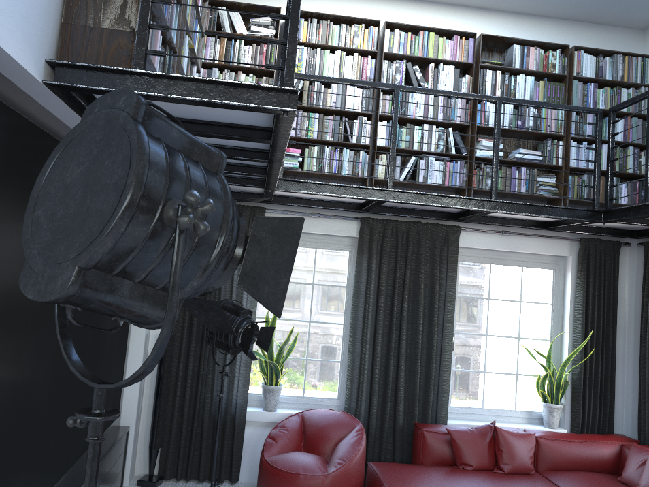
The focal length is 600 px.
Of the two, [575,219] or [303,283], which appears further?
[303,283]

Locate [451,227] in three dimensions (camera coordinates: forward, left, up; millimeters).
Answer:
(5529, -1162, 144)

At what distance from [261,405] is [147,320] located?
4.62 m

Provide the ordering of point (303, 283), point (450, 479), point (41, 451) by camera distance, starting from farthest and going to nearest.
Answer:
point (303, 283) → point (450, 479) → point (41, 451)

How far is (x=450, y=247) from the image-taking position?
18.1 ft

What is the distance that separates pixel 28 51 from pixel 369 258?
3758 mm

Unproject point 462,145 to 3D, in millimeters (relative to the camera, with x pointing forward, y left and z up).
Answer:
(5414, -1242, 884)

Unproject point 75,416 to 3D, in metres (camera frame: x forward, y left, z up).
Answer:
(1.03, 0.42, -0.29)

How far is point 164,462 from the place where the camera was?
203 inches

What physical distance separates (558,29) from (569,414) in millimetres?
3687

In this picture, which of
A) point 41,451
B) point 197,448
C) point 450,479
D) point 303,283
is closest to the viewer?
point 41,451

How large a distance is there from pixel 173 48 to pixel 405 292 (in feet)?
9.99

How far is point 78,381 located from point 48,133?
5.29ft

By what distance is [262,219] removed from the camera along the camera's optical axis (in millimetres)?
1188

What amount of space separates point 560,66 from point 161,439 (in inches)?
191

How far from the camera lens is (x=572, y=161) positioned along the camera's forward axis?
18.2 ft

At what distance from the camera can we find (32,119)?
2.44m

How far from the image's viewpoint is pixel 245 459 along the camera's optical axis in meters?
5.32

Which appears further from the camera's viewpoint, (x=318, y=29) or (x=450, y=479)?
(x=318, y=29)

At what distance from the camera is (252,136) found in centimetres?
292

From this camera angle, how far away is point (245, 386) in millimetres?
5264

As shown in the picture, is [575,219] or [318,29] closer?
[575,219]

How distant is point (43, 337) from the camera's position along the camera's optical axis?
2.87 m
